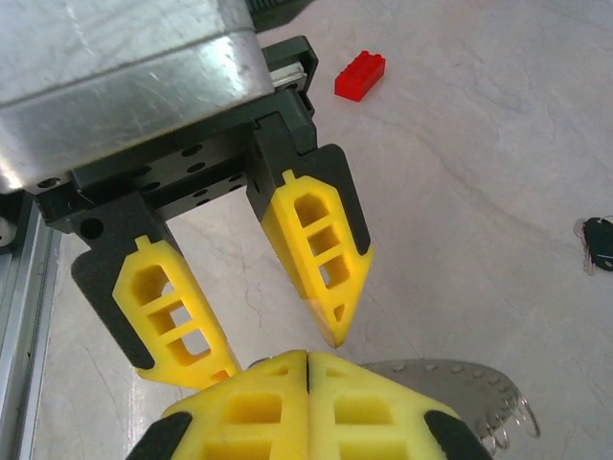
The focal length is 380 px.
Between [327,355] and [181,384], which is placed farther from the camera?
[181,384]

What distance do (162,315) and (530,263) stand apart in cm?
28.2

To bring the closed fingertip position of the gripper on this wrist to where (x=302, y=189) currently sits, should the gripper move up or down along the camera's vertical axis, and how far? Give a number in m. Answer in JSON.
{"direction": "up", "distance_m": 0.048}

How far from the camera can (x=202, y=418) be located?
62 millimetres

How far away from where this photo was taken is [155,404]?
24.3cm

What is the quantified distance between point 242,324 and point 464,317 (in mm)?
159

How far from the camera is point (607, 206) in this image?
12.51 inches

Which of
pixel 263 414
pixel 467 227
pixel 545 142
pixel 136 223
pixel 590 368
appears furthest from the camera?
pixel 545 142

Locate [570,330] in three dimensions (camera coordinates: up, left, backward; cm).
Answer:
(-6.9, -18.6, -25.8)

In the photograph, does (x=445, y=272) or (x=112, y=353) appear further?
(x=445, y=272)

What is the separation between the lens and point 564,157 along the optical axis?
35.3 cm

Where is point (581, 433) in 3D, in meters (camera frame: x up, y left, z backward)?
(-0.121, -0.167, -0.223)

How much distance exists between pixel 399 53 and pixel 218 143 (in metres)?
0.430

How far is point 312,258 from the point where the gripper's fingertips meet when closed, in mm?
41

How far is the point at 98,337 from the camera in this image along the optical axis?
27.1cm

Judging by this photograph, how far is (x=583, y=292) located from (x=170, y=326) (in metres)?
0.294

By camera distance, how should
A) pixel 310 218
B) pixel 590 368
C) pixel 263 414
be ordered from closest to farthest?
1. pixel 263 414
2. pixel 310 218
3. pixel 590 368

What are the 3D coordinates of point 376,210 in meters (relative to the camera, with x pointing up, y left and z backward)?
(0.018, -0.065, -0.327)

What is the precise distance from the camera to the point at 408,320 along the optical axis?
0.268 meters

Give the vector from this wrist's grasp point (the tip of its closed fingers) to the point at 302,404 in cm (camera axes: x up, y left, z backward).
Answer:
(0.4, 0.1, 2.7)

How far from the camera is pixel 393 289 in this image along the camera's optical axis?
0.283 meters

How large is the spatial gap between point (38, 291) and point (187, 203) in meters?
0.227

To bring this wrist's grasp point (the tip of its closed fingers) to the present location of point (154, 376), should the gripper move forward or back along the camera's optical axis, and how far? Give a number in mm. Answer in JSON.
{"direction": "forward", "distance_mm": 19}

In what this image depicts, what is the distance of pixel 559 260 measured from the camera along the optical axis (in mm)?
290

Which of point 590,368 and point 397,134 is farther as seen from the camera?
point 397,134

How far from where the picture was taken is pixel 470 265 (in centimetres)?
29.1

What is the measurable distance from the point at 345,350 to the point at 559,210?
0.729 feet
